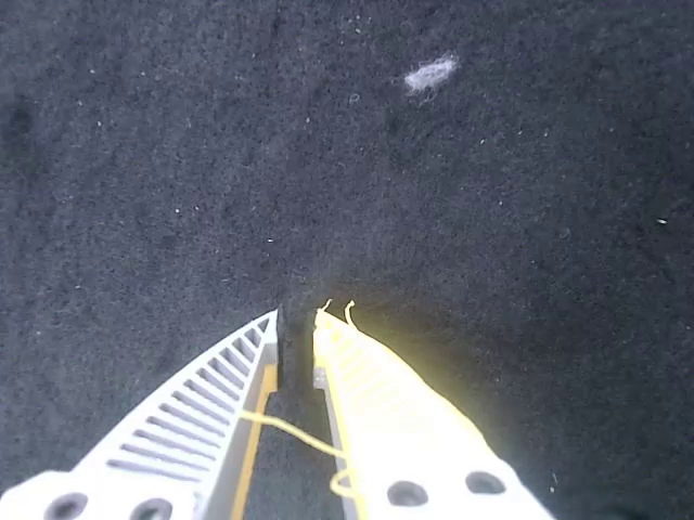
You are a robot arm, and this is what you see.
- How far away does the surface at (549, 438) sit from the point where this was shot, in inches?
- 5.1in
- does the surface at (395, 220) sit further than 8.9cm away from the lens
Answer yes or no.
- Yes
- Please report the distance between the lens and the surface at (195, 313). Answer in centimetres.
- 13.6cm
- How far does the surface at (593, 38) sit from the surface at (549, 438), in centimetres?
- 10.7cm
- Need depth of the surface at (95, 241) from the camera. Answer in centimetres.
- 13.9cm
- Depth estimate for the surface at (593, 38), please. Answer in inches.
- 5.2in
